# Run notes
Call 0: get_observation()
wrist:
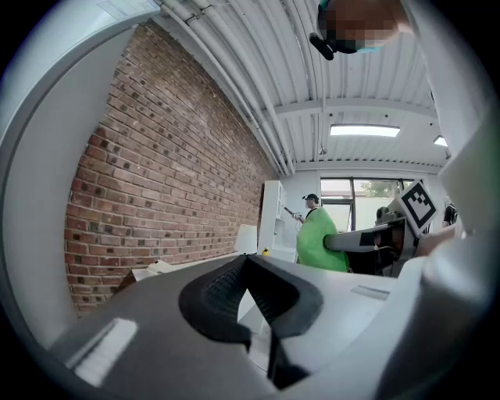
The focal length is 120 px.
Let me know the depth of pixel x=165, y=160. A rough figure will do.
67 cm
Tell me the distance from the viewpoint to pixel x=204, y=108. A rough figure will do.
91 cm
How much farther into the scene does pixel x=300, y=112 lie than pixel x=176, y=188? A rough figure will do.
74 cm
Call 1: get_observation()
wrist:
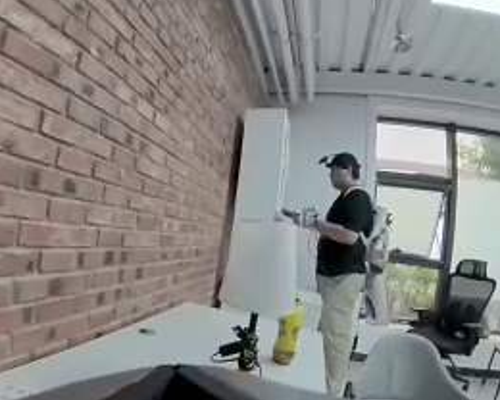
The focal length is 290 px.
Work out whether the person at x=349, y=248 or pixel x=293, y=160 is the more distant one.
Pixel x=293, y=160
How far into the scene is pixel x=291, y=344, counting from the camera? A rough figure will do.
78 cm
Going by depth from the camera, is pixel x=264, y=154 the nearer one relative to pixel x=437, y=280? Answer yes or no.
Yes
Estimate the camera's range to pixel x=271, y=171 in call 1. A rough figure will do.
189 cm
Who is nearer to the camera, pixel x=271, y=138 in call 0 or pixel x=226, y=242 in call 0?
Pixel x=226, y=242 in call 0
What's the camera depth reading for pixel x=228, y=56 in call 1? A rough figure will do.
171 cm
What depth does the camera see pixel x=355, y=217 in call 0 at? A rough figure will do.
263 cm
